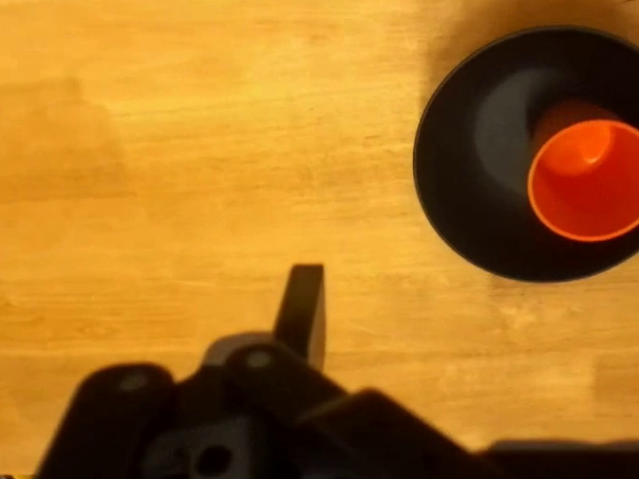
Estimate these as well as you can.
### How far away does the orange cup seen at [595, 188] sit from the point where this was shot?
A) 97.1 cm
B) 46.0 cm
B) 46.0 cm

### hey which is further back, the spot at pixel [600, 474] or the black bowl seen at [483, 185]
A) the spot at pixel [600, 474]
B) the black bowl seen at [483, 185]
B) the black bowl seen at [483, 185]

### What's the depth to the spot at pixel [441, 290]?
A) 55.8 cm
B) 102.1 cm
A) 55.8 cm

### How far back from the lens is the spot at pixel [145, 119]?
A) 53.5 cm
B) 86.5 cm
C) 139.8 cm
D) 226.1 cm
A) 53.5 cm

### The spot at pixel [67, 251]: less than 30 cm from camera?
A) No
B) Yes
A) No

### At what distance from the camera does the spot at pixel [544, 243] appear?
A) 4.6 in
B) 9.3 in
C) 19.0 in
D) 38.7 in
C) 19.0 in

